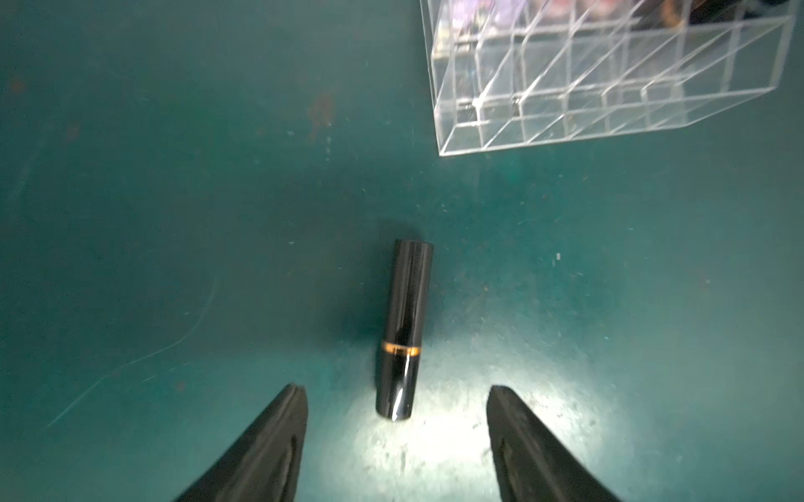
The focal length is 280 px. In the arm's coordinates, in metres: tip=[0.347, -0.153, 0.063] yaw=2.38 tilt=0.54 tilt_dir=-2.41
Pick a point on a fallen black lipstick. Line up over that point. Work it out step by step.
Fallen black lipstick: pixel (402, 321)
Where the gripper would land: (394, 367)
Gap right in the image ≈ 0.004 m
Gap up in the image ≈ 0.019 m
Image right, in the arm's axes = (cos(yaw), sin(yaw)) = (cos(2.38), sin(2.38)) = (-0.724, 0.690)
Image up, in the arm's axes = (-sin(yaw), cos(yaw)) = (-0.690, -0.724)
Move = gap right × image right + gap up × image up = 0.004 × (-0.724, 0.690) + 0.019 × (-0.690, -0.724) = (-0.016, -0.011) m
Target = tip + move = (0.347, -0.153) + (-0.016, -0.011) = (0.331, -0.164) m
Length of the move = √((-0.016)² + (-0.011)²) = 0.019 m
Lined up before moving (within 0.02 m)? 0.019 < 0.02, so yes
